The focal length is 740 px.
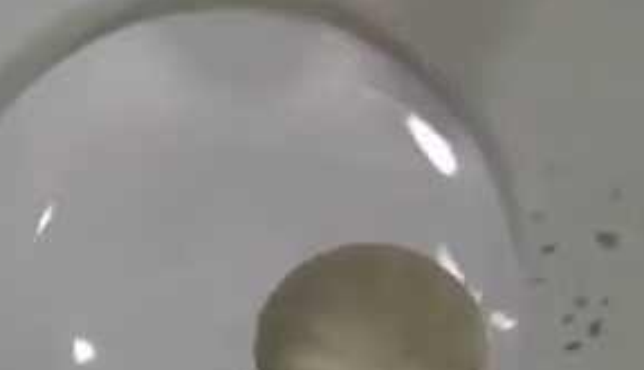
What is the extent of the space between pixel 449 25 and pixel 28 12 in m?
0.235

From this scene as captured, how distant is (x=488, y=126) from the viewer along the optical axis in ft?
1.458

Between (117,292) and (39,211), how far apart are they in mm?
59

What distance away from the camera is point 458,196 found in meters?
0.422

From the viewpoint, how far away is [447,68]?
1.440ft

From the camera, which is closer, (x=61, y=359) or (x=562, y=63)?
(x=61, y=359)

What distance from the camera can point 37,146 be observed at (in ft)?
1.222

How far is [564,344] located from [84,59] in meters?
0.328

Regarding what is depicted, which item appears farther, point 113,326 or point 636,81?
point 636,81

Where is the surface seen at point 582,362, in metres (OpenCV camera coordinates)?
(0.166, 0.113, 0.460)

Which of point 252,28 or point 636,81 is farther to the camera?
point 636,81

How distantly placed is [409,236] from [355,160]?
5.5 centimetres

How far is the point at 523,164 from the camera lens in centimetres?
44.9

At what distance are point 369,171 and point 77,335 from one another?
0.184 metres

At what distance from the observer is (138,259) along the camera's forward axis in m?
0.398

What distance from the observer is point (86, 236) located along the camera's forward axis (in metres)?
0.390

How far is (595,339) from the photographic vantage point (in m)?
0.461

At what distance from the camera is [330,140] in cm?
41.6

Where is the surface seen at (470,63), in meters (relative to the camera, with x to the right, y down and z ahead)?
(0.088, -0.071, 0.442)

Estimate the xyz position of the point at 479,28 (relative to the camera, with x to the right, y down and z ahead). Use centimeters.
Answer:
(9.4, -9.3, 44.3)

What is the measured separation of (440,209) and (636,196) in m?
0.137
